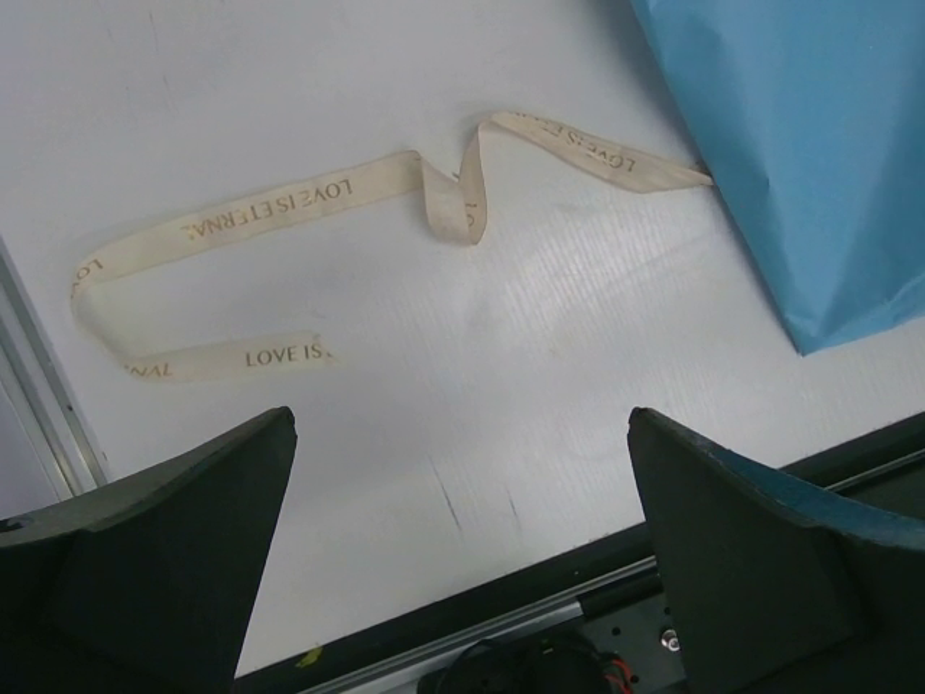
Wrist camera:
what's the forward distance to the cream ribbon near (457, 210) from the fingertips along the gripper's axis
Answer: About 24.3 centimeters, forward only.
